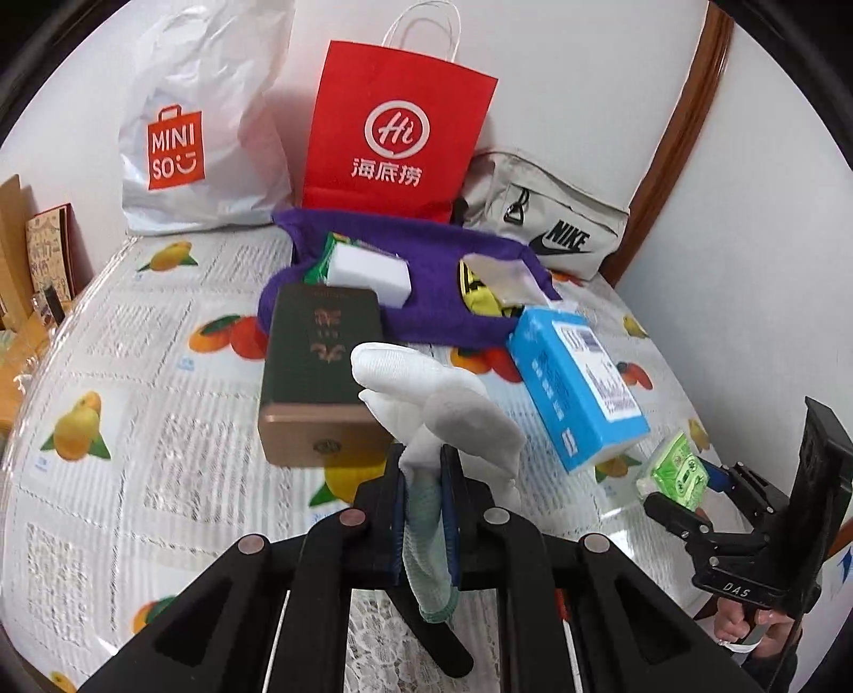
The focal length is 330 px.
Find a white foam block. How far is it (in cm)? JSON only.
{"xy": [368, 275], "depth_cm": 29.8}
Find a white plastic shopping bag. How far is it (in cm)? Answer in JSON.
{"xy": [198, 139], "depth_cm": 22.6}
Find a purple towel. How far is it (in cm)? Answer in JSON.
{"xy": [427, 309], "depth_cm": 29.3}
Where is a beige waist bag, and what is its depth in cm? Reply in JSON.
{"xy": [544, 230], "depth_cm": 47.6}
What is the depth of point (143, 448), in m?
0.165
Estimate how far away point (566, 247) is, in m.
0.504
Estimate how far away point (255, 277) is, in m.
0.312
